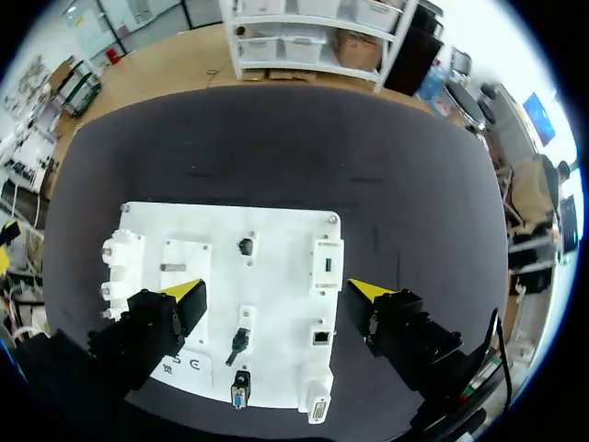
Of the two, pixel (316,168) and pixel (344,72), which one is farther back?
Answer: pixel (344,72)
Does pixel (182,128) lie farther from the camera than pixel (354,250)? (Y/N)
Answer: Y
How far off is pixel (313,117) from whoever took this picture? Use inches. Leave out the unit.
Answer: 10.1
